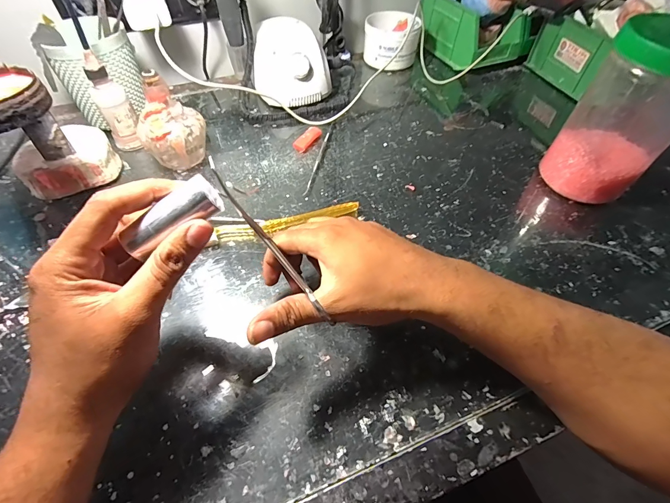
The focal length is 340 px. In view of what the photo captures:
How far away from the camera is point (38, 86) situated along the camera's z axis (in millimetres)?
276

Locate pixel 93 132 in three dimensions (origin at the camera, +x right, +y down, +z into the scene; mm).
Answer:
(-284, -140, 399)

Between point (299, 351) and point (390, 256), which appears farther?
point (299, 351)

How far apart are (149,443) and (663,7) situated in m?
0.756

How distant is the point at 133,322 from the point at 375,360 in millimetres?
180

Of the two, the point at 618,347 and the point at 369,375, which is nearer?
the point at 618,347

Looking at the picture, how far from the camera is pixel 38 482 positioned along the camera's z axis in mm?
161

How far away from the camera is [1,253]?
1.093 feet

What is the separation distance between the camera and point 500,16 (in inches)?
21.94

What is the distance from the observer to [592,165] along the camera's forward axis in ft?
1.201

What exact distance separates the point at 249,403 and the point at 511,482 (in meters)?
0.441

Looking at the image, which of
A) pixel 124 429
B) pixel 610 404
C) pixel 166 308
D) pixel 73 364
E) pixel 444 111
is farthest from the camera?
pixel 444 111

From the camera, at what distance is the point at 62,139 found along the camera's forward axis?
1.195ft

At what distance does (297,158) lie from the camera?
442mm

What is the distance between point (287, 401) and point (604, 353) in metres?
0.215

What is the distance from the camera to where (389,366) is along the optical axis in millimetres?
276

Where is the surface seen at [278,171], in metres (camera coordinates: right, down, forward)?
(-0.071, -0.099, 0.425)

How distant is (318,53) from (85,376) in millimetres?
482

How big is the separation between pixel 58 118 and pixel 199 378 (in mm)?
466

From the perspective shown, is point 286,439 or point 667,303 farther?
point 667,303

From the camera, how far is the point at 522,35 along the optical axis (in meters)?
0.571

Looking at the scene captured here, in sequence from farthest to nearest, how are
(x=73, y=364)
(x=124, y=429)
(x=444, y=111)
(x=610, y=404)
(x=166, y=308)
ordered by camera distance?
(x=444, y=111) → (x=166, y=308) → (x=124, y=429) → (x=610, y=404) → (x=73, y=364)

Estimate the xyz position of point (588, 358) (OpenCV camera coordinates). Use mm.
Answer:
(158, 67, 215)
